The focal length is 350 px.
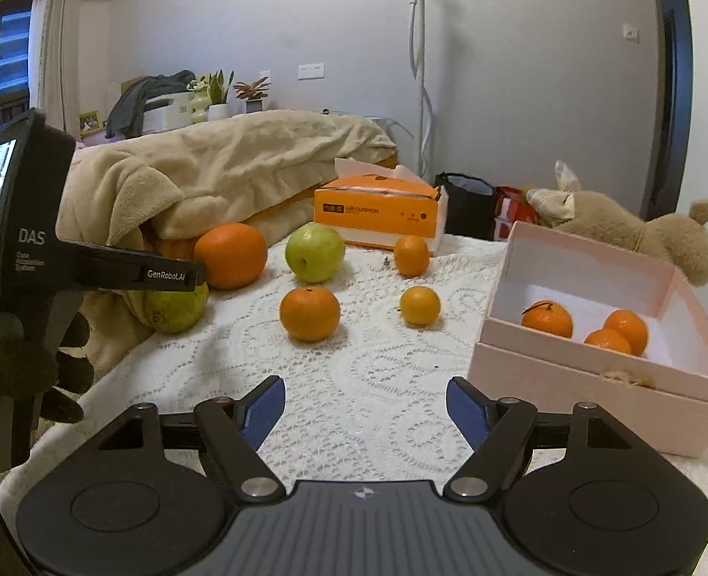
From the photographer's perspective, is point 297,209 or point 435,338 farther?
point 297,209

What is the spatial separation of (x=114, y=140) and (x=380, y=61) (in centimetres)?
188.7

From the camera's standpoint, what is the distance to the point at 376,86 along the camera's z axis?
1.69 m

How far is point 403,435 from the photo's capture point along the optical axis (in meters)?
0.20

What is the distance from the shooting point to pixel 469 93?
1539 millimetres

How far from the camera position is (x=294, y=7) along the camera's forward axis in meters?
1.60

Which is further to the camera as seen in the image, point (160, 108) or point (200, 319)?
point (160, 108)

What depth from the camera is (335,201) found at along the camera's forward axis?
0.42 meters

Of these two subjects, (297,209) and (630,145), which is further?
(630,145)

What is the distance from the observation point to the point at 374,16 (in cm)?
149.6

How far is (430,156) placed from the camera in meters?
1.76

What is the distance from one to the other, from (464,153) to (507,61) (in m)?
0.56

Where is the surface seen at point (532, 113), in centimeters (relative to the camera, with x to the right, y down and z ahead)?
(88.6, -88.2, 146.5)

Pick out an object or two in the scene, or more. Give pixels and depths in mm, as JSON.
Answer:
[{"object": "small yellow-orange fruit", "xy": [420, 305], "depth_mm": 284}, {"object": "orange tissue box", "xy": [374, 211], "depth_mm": 408}, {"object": "pink box", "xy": [575, 387], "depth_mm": 170}, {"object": "plush toy", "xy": [636, 229], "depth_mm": 299}, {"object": "small tangerine", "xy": [412, 255], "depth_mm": 355}]

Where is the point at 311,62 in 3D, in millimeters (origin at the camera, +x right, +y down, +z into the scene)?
(-251, -1298, 1740)

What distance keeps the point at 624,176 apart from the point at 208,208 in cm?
194.1

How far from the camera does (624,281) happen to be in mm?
290

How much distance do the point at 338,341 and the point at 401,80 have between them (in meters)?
1.78
